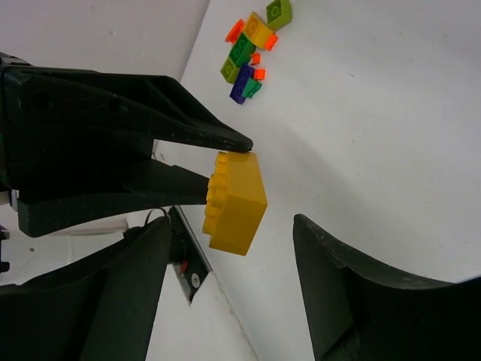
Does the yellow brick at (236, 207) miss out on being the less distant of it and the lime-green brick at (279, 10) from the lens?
No.
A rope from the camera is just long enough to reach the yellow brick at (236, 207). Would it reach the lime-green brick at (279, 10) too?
No.
